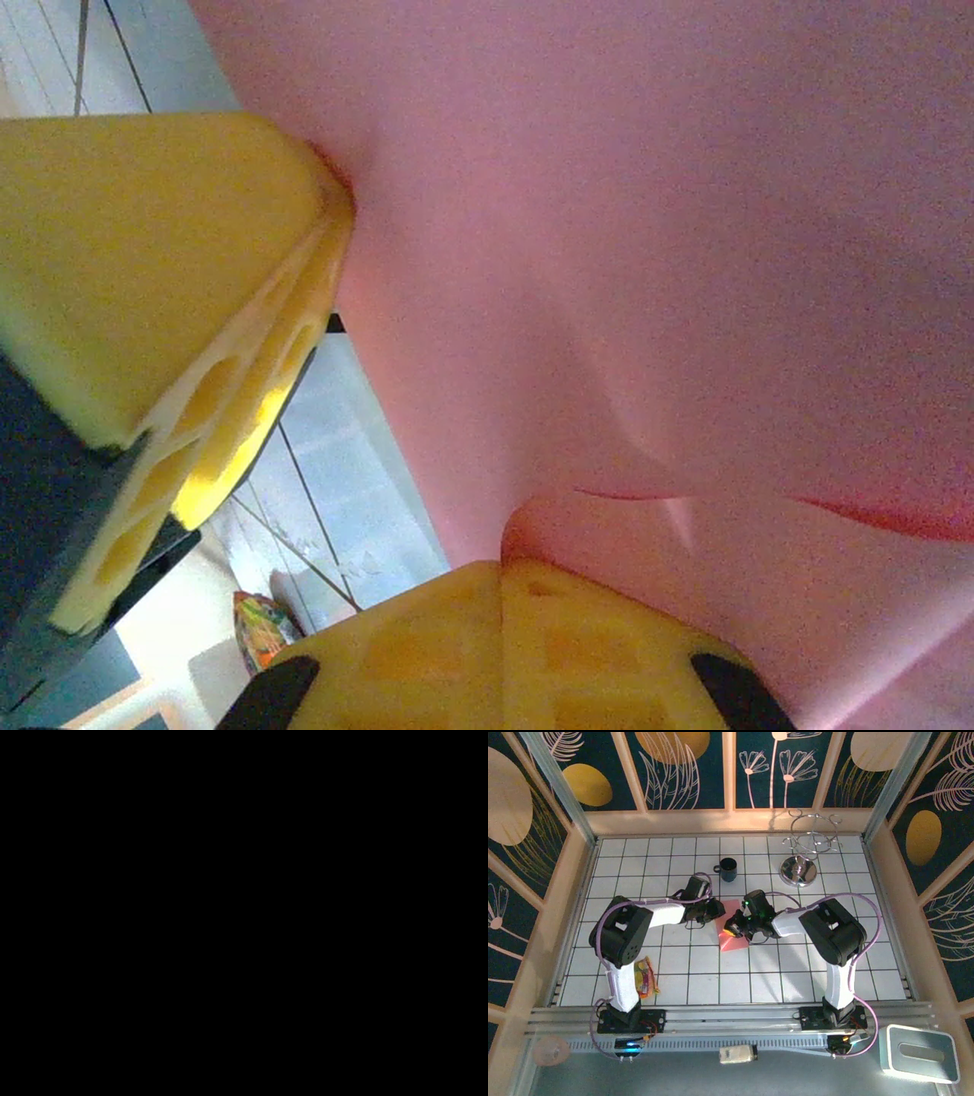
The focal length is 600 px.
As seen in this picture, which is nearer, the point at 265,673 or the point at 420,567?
the point at 265,673

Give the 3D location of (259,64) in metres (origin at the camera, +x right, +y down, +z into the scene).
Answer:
(-0.037, -0.050, 0.098)

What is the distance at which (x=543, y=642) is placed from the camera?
0.221 ft

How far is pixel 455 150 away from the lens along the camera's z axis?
68 millimetres

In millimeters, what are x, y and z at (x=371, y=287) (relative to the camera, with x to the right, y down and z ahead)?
(-18, -13, 96)

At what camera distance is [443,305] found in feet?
0.267

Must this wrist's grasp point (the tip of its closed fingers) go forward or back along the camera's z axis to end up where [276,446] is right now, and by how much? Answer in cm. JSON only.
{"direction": "forward", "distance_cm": 10.9}

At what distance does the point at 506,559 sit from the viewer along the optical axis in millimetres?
90

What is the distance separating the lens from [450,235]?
0.075m

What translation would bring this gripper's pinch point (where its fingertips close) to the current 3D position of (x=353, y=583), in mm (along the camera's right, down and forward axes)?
(-44, 33, 98)

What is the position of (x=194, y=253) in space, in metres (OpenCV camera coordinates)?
(-0.030, -0.012, 0.061)

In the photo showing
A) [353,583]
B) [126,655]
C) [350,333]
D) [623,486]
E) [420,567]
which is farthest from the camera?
[126,655]

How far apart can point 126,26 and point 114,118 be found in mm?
118

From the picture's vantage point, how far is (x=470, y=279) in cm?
7.5

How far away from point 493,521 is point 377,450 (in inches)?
1.53

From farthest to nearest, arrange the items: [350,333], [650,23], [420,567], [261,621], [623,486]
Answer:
[261,621] → [420,567] → [350,333] → [623,486] → [650,23]

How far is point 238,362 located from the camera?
71 mm

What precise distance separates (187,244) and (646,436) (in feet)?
0.167

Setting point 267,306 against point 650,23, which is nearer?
point 650,23

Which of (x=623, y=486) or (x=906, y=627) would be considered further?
(x=623, y=486)

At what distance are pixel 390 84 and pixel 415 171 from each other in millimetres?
11

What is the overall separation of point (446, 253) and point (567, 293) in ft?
0.067

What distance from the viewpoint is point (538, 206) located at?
6.1cm

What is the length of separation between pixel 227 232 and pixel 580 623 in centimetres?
5.9

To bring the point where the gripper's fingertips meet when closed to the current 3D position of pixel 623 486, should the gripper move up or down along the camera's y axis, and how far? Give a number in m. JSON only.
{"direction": "up", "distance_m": 0.021}

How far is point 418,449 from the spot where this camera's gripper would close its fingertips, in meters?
0.029

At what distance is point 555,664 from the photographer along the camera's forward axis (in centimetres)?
7.1
